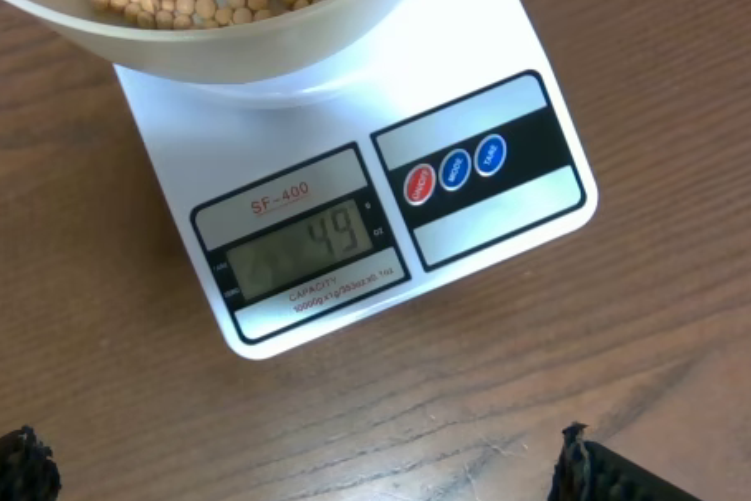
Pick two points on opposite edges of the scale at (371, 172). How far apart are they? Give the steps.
Physical span ≈ 15.0 cm
Edges: (174, 219), (550, 69)
Span in the image = √((550 − 174)² + (219 − 69)²) = 405 px
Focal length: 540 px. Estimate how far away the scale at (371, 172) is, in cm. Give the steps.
Distance from the camera = focal length × physical span ÷ span in the image = 540 × 15.0 ÷ 405 = 20.0 cm
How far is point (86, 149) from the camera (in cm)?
22.3
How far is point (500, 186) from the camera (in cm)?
19.9
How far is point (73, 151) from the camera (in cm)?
22.3
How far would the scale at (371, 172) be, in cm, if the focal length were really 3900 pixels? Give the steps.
Distance from the camera = focal length × physical span ÷ span in the image = 3900 × 15.0 ÷ 405 = 144.4 cm
